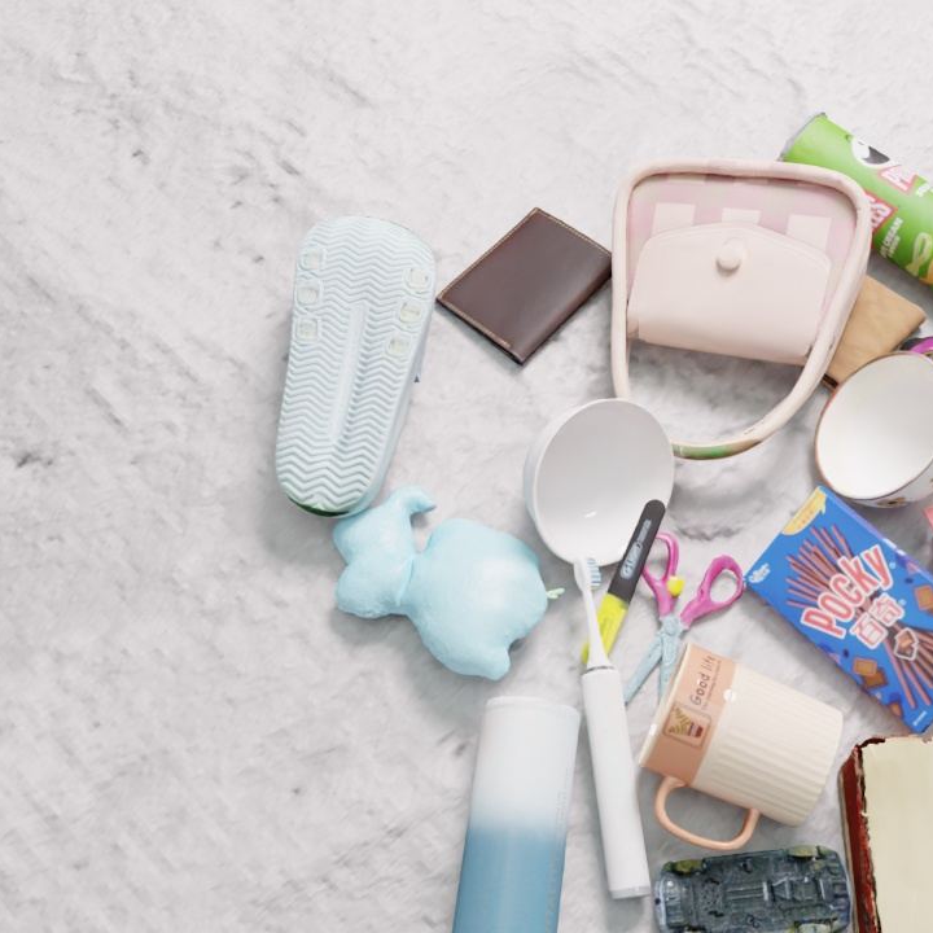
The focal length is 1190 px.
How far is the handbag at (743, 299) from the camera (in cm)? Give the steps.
Edge pixels: (728, 160), (728, 457)
Physical span parallel to the image plane ≈ 22.2 cm
Span in the image = 457 - 160 = 297 px
Depth = focal length · physical span / span in the image = 1190 · 22.2 / 297 = 88.9 cm
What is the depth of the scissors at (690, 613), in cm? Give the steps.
Edge pixels: (733, 560), (625, 701)
Physical span parallel to the image plane ≈ 12.2 cm
Span in the image = √((733 - 625)² + (701 - 560)²) = 178 px
Depth = focal length · physical span / span in the image = 1190 · 12.2 / 178 = 81.6 cm
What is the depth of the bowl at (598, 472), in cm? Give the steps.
Edge pixels: (602, 399), (602, 568)
Physical span parallel to the image plane ≈ 11.8 cm
Span in the image = 568 - 399 = 169 px
Depth = focal length · physical span / span in the image = 1190 · 11.8 / 169 = 83.1 cm
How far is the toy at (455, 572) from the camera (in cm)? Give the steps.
Edge pixels: (335, 525), (531, 631)
Physical span parallel to the image plane ≈ 15.2 cm
Span in the image = √((531 - 335)² + (631 - 525)²) = 223 px
Depth = focal length · physical span / span in the image = 1190 · 15.2 / 223 = 81.1 cm
